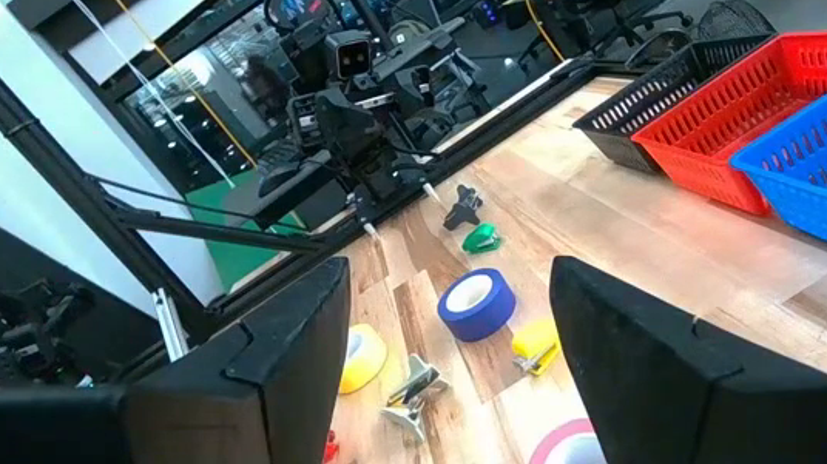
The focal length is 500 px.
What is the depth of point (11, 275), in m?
2.52
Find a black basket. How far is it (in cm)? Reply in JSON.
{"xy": [653, 94], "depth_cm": 51.6}
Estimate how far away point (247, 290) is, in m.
0.83
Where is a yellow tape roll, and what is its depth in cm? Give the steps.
Pixel: (364, 344)
Opposite edges: (360, 387), (370, 328)
Apparent size = √((370 - 360)² + (387 - 328)²) = 60 px
True size ≈ 5.3 cm
Depth = focal length · true size / apparent size = 500 · 5.3 / 60 = 44.2 cm
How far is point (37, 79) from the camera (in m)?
2.90
